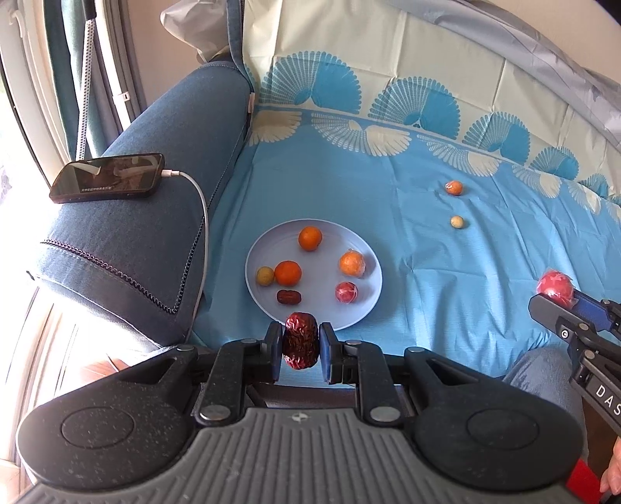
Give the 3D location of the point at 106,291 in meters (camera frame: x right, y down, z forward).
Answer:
(-0.196, 0.032, 0.241)

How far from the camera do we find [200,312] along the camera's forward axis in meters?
0.368

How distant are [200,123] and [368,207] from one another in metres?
0.351

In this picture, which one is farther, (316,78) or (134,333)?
(316,78)

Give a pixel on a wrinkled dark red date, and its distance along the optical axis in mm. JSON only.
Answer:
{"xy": [301, 340], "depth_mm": 140}

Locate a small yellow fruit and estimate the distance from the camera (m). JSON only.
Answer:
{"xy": [265, 275], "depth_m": 0.405}

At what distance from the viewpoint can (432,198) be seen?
57.6 centimetres

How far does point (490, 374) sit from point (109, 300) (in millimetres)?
517

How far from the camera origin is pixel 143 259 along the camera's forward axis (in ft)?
0.938

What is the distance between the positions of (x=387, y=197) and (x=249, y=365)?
53.6 cm

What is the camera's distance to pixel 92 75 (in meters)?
0.535

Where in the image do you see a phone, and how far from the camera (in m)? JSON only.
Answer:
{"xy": [107, 182], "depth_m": 0.292}

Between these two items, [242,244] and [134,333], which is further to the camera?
[242,244]

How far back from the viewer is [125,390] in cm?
6.1

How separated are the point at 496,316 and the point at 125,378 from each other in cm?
51.5

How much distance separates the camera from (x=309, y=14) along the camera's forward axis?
521 millimetres

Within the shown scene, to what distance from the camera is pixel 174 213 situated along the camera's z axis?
0.340 metres

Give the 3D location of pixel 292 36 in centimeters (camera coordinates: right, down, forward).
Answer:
(-2.6, -55.3, 55.9)

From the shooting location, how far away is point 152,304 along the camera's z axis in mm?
287

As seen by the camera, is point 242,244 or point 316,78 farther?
point 316,78

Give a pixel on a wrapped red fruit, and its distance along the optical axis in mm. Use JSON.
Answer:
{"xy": [346, 292], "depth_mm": 399}

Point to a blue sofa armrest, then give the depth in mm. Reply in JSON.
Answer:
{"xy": [155, 217], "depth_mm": 313}

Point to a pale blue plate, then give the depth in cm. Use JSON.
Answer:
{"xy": [369, 279], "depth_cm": 43.0}
